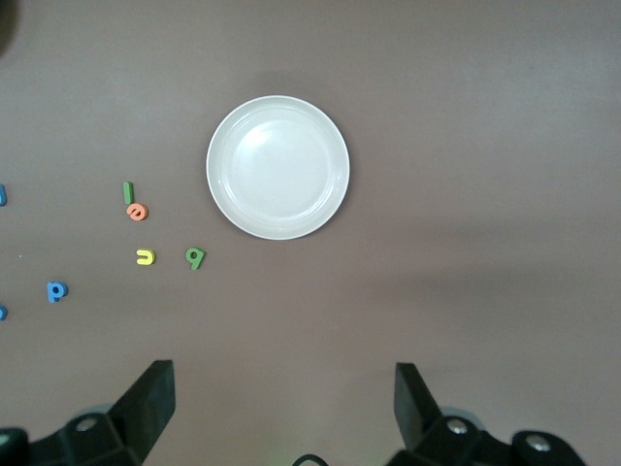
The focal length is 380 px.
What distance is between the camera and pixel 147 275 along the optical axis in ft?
1.912

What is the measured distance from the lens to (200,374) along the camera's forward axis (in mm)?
620

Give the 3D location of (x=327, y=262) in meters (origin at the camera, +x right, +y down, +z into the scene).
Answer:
(0.022, 0.043, 0.576)

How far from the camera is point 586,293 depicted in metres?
0.585

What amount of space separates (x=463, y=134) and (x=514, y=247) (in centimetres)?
19.0

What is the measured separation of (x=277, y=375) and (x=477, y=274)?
0.359 metres

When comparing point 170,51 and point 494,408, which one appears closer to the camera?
point 170,51

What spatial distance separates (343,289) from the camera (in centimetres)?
58.5

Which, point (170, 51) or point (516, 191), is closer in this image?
point (170, 51)

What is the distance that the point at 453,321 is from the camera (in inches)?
23.46

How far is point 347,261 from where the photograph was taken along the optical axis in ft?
1.888

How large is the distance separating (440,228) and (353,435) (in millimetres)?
383

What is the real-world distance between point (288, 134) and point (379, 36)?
0.591ft

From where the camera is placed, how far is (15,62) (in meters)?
0.516

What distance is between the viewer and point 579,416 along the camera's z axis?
0.631m

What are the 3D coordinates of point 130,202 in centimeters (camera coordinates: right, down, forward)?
(-27.0, -4.7, 55.3)

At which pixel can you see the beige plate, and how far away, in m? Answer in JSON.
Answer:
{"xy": [278, 168], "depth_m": 0.541}

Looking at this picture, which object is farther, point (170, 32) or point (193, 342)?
point (193, 342)
